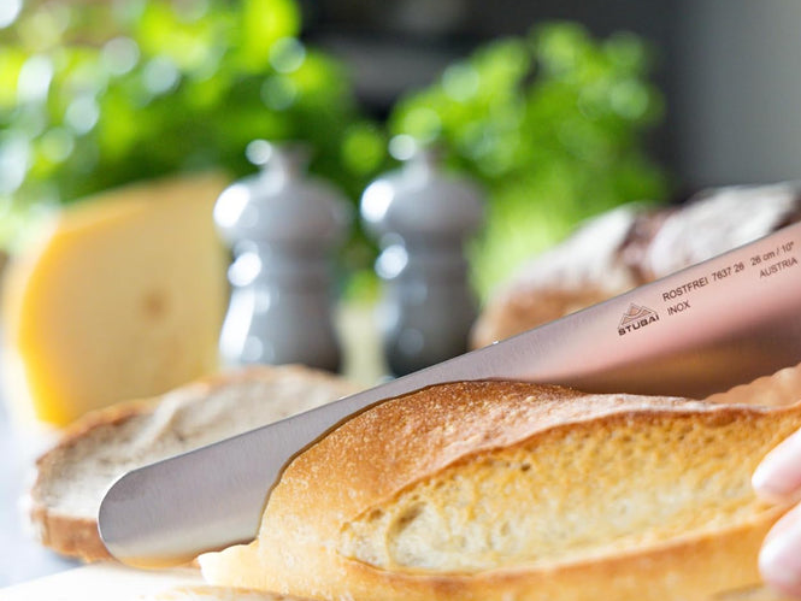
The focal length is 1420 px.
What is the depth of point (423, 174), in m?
0.67
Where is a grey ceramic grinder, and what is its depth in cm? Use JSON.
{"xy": [422, 261], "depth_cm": 67.7}
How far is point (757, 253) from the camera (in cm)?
43.8
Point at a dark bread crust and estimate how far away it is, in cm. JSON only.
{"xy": [127, 426], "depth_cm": 54.3}
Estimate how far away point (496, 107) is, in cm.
88.1
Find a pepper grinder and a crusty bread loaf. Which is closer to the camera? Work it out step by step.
Pepper grinder: pixel (282, 265), depth ~ 64.5 cm
Crusty bread loaf: pixel (522, 502), depth ~ 41.6 cm
Compare the depths: 41.6 < 64.5
Answer: crusty bread loaf
